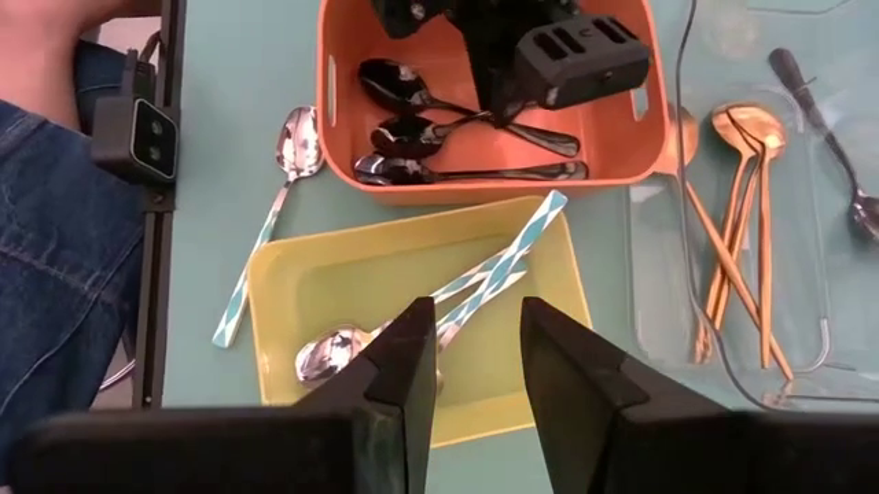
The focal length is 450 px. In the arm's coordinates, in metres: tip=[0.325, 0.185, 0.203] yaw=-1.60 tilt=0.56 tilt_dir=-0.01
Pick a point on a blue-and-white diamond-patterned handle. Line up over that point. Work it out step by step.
Blue-and-white diamond-patterned handle: at (449, 324)
Going straight down, the gripper lands at: (454, 332)
Offset right in the image ≈ -0.003 m
Offset up in the image ≈ 0.006 m
Image right, in the arm's axes = (cos(yaw), sin(yaw)) = (cos(-1.60), sin(-1.60)) = (-0.029, -1.000)
Image up, in the arm's axes = (-sin(yaw), cos(yaw)) = (1.000, -0.029)
Move = offset right × image right + offset up × image up = -0.003 × (-0.029, -1.000) + 0.006 × (1.000, -0.029) = (0.006, 0.003) m
Goal = tip + move = (0.325, 0.185) + (0.006, 0.003) = (0.331, 0.188) m
Length of the move = √(0.006² + 0.003²) = 0.007 m
Lined up already (within 0.02 m)? 0.007 < 0.02, so yes
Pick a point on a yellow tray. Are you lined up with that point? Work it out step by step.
Yellow tray: at (339, 276)
Going straight down, the gripper lands at: (454, 332)
Offset right in the image ≈ -0.078 m
Offset up in the image ≈ 0.039 m
Image right, in the arm's axes = (cos(yaw), sin(yaw)) = (cos(-1.60), sin(-1.60)) = (-0.029, -1.000)
Image up, in the arm's axes = (-sin(yaw), cos(yaw)) = (1.000, -0.029)
Move = offset right × image right + offset up × image up = -0.078 × (-0.029, -1.000) + 0.039 × (1.000, -0.029) = (0.041, 0.077) m
Goal = tip + move = (0.325, 0.185) + (0.041, 0.077) = (0.366, 0.262) m
Length of the move = √(0.041² + 0.077²) = 0.087 m
Lined up (within 0.02 m)? 0.087 ≥ 0.02, so no
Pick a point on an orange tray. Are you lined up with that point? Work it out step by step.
Orange tray: at (621, 135)
Going straight down, the gripper lands at: (454, 332)
Offset right in the image ≈ 0.112 m
Offset up in the image ≈ 0.131 m
Image right, in the arm's axes = (cos(yaw), sin(yaw)) = (cos(-1.60), sin(-1.60)) = (-0.029, -1.000)
Image up, in the arm's axes = (-sin(yaw), cos(yaw)) = (1.000, -0.029)
Move = offset right × image right + offset up × image up = 0.112 × (-0.029, -1.000) + 0.131 × (1.000, -0.029) = (0.128, -0.116) m
Goal = tip + move = (0.325, 0.185) + (0.128, -0.116) = (0.453, 0.069) m
Length of the move = √(0.128² + (-0.116)²) = 0.173 m
Lined up (within 0.02 m)? 0.173 ≥ 0.02, so no
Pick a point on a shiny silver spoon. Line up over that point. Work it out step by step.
Shiny silver spoon: at (297, 151)
Going straight down, the gripper lands at: (454, 332)
Offset right in the image ≈ -0.110 m
Offset up in the image ≈ 0.125 m
Image right, in the arm's axes = (cos(yaw), sin(yaw)) = (cos(-1.60), sin(-1.60)) = (-0.029, -1.000)
Image up, in the arm's axes = (-sin(yaw), cos(yaw)) = (1.000, -0.029)
Move = offset right × image right + offset up × image up = -0.110 × (-0.029, -1.000) + 0.125 × (1.000, -0.029) = (0.128, 0.106) m
Goal = tip + move = (0.325, 0.185) + (0.128, 0.106) = (0.453, 0.291) m
Length of the move = √(0.128² + 0.106²) = 0.166 m
Lined up already (within 0.02 m)? 0.166 ≥ 0.02, so no
